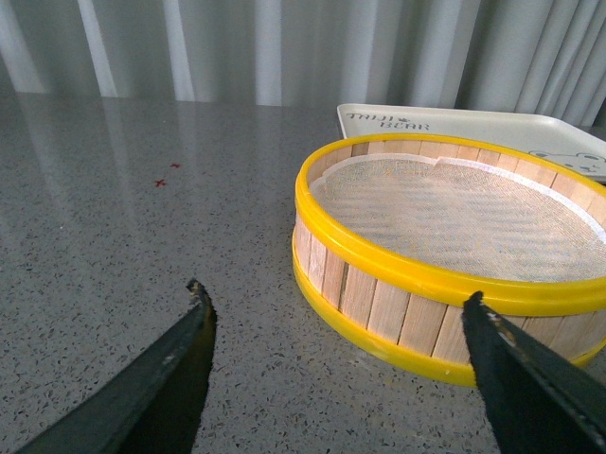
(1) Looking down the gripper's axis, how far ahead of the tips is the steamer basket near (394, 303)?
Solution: It's 72 millimeters.
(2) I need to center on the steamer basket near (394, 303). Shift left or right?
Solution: Going by the photo, right.
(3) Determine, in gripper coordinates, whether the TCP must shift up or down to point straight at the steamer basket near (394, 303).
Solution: Move the gripper down.
